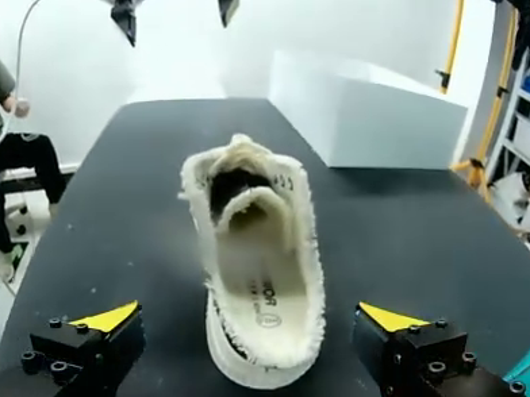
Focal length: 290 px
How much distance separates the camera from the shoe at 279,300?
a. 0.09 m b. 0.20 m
b
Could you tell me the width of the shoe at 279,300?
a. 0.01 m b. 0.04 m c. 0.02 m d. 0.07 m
d
